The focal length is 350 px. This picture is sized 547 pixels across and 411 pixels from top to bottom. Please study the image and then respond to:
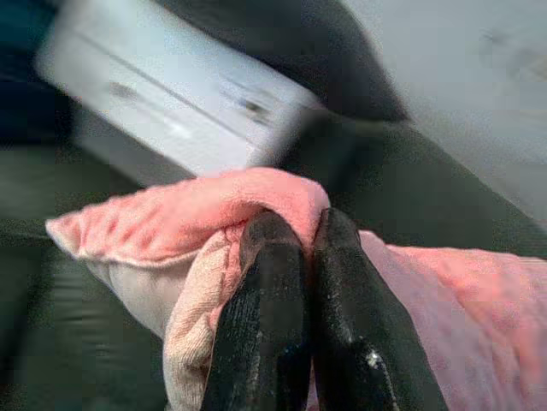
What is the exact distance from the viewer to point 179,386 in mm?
82

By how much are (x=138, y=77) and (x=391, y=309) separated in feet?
1.811

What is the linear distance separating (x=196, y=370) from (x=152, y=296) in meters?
0.069

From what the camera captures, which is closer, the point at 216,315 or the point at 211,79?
the point at 216,315

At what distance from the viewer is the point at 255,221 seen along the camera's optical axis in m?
0.093

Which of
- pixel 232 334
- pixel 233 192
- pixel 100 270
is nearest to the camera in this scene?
pixel 232 334

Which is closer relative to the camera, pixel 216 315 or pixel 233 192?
pixel 216 315

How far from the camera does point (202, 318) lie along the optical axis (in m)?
0.086

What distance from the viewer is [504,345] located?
0.467 feet

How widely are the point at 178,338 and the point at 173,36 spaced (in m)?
0.520

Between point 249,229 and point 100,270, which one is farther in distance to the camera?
point 100,270

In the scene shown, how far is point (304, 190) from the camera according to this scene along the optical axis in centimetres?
9.9

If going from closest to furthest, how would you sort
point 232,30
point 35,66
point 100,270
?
point 100,270 → point 232,30 → point 35,66

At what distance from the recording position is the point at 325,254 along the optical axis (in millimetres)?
74

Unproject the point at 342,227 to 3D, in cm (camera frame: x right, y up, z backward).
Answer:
(1.6, -0.5, -8.5)

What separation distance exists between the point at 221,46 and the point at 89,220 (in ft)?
1.277

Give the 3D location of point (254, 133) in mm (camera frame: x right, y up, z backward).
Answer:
(-34, 106, -512)

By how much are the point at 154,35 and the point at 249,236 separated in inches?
20.66

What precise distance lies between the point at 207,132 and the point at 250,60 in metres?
0.122

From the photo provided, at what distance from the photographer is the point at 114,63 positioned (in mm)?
522

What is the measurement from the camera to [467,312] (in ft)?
0.503

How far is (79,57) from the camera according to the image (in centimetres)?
53.0

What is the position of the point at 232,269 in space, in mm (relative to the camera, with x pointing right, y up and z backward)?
(-12, -18, -98)
